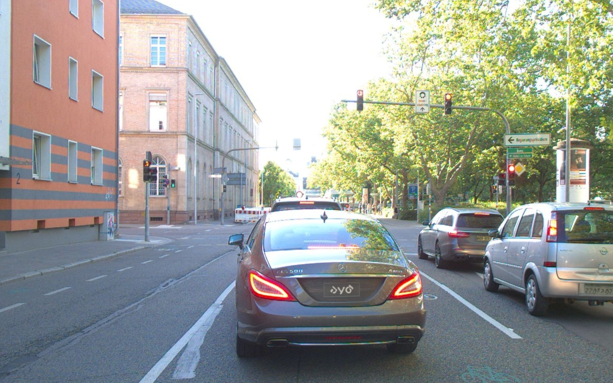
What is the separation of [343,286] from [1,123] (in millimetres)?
14801

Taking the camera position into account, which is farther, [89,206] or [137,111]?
[137,111]

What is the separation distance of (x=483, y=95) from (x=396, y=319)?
42210 millimetres

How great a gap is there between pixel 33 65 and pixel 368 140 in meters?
50.0

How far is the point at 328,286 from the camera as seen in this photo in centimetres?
570

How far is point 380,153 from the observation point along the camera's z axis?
6621cm

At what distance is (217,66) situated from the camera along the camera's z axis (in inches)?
2247

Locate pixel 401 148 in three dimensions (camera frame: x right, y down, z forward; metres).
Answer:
(7.80, -3.34, 52.79)

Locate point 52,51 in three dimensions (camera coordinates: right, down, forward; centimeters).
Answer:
(-804, -421, 2083)

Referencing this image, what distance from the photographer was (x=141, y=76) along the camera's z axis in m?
44.7

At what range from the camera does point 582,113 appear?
4698 cm

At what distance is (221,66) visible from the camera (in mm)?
58043

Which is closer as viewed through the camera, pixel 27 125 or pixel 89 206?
pixel 27 125

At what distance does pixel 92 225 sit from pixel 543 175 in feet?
144

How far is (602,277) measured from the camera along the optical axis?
8.79 m

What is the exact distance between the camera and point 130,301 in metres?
10.5

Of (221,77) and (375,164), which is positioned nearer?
(221,77)

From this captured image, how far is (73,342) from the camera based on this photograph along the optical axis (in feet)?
24.6

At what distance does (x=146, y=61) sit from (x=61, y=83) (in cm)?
2379

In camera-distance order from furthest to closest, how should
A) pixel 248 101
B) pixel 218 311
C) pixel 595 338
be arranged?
1. pixel 248 101
2. pixel 218 311
3. pixel 595 338

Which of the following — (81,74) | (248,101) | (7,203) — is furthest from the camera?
(248,101)

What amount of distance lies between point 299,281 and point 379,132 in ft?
199

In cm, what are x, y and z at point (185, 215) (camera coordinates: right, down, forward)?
(-825, 157, 4434)
